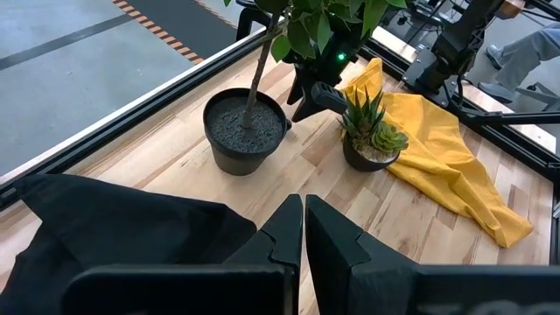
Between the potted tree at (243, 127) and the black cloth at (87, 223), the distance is 9.4 in.
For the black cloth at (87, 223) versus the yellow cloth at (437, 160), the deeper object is the yellow cloth.
